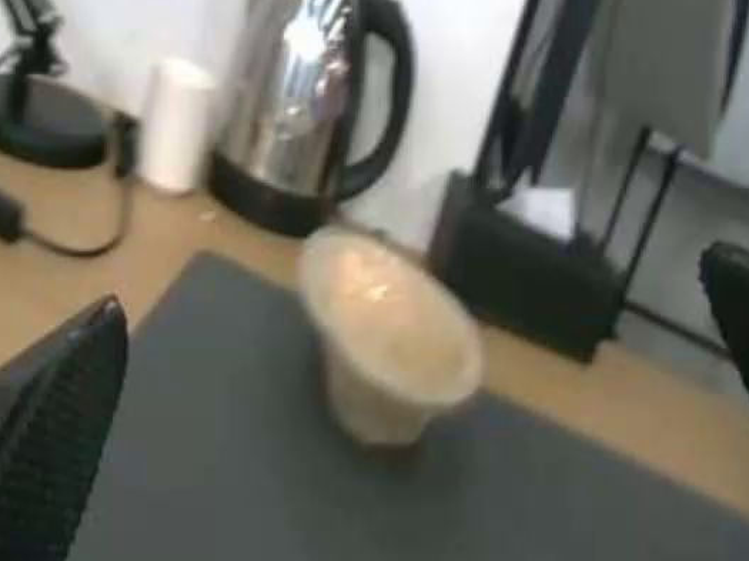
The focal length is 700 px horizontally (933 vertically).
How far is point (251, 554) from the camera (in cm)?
37.4
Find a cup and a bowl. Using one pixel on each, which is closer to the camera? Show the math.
Cup: at (179, 99), depth ≈ 69.7 cm
Bowl: at (403, 341), depth ≈ 58.3 cm
Compare the depths: 58.3 < 69.7
Answer: bowl
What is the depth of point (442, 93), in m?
0.853
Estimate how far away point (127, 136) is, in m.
0.750
